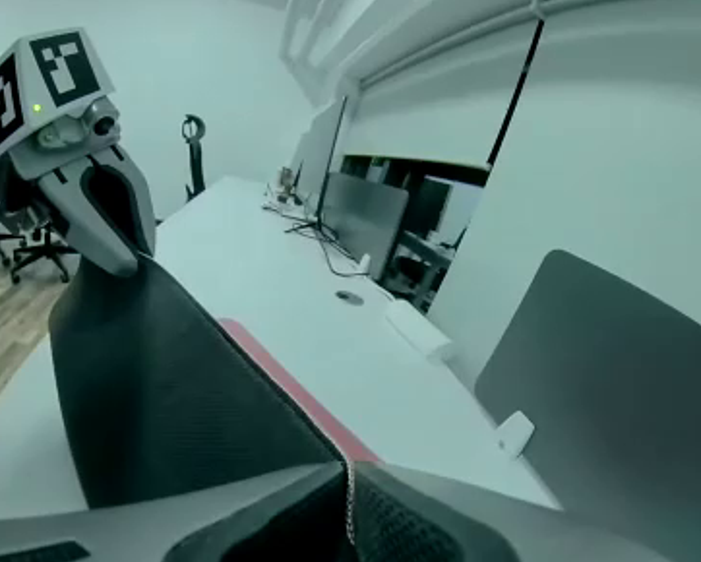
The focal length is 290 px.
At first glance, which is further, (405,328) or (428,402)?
(405,328)

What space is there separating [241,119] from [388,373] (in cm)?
313.8

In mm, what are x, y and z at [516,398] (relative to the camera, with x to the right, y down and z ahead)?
(216, 148, 329)

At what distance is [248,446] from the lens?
0.116m

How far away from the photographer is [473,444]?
319mm

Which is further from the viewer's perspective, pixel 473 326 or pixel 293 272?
pixel 473 326

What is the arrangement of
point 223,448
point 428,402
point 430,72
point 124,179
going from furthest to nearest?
point 430,72
point 428,402
point 124,179
point 223,448

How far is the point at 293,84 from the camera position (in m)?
2.752

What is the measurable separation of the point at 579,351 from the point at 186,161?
334.2 cm

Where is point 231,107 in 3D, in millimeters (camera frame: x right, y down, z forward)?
(-1181, -1766, 2656)

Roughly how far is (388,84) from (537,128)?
1.423 m

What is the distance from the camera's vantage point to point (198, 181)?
181.0 centimetres

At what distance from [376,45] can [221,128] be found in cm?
185.4

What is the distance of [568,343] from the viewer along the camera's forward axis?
0.282m

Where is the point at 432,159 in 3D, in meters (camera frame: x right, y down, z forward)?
(0.335, -0.503, 1.154)

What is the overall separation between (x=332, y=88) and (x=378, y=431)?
2792 millimetres

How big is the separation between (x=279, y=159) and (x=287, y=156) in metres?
0.091

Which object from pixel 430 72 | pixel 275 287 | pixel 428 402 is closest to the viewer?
pixel 428 402

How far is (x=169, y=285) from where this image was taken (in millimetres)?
191

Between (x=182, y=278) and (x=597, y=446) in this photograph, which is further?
(x=182, y=278)

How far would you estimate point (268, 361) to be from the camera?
36.3 cm

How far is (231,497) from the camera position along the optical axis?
2.54 inches

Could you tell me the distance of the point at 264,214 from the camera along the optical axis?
1.275m
